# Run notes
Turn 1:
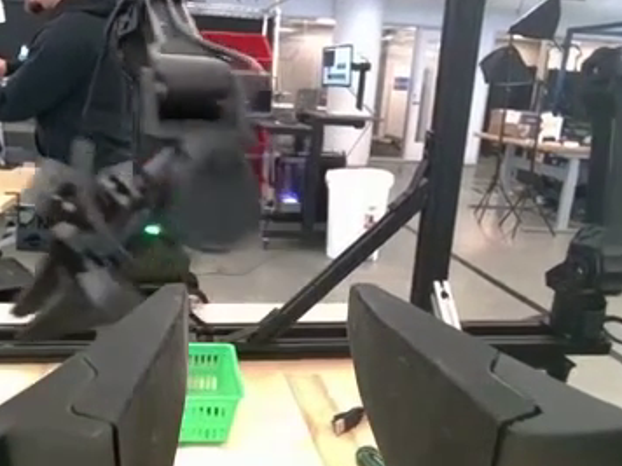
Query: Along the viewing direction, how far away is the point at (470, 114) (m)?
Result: 0.709 metres.
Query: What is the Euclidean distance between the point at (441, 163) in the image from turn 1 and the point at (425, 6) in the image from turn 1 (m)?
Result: 4.778 metres.
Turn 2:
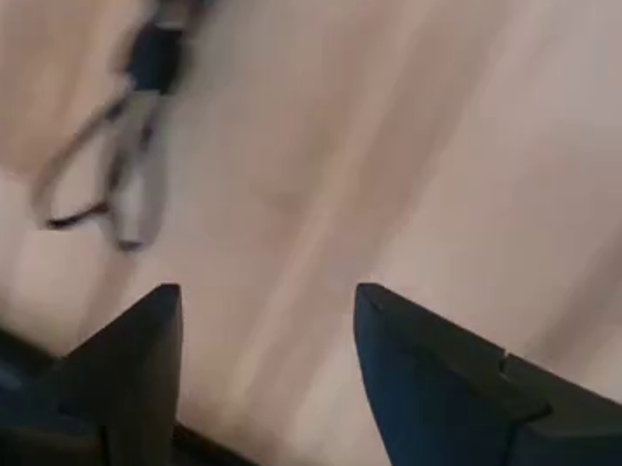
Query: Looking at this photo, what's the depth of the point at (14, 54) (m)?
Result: 0.175 metres.
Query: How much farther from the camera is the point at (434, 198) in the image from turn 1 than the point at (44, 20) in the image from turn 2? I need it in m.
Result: 0.560 metres.
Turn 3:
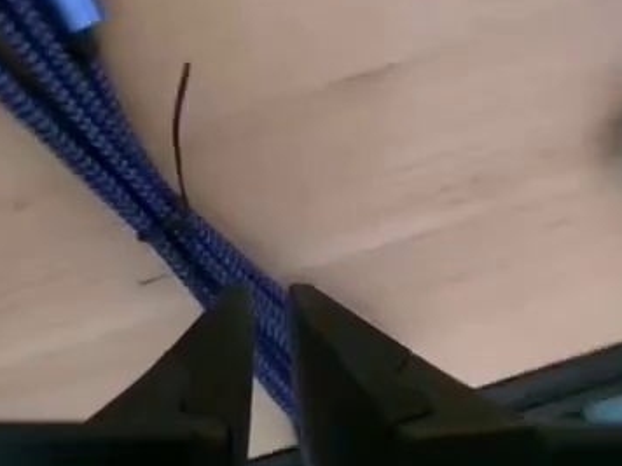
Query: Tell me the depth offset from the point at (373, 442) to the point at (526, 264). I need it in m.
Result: 0.110 metres.
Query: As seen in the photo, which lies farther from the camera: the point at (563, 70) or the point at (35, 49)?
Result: The point at (563, 70).
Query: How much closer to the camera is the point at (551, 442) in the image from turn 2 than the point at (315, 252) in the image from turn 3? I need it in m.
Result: 0.098 metres.
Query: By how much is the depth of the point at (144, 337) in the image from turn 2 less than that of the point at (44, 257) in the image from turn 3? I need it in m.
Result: 0.057 metres.
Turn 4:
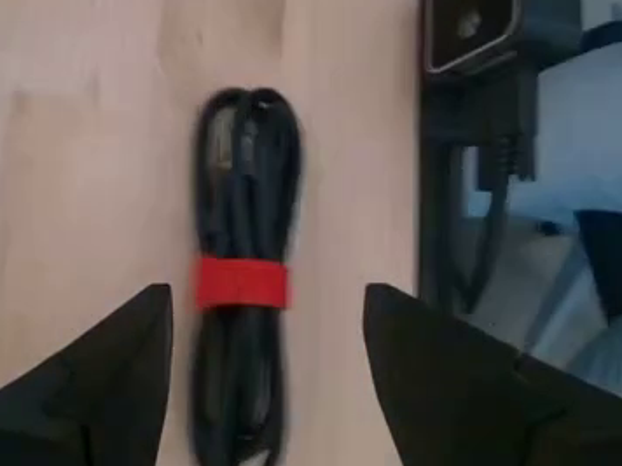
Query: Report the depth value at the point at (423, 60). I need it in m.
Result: 0.224 metres.
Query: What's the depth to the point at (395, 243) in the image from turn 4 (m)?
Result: 0.215 metres.
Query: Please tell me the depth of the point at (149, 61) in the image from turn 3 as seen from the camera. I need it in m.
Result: 0.122 metres.
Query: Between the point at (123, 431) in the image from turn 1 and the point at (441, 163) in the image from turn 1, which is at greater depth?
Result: The point at (441, 163) in the image from turn 1.
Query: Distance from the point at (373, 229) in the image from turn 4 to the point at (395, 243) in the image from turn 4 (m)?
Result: 0.010 metres.
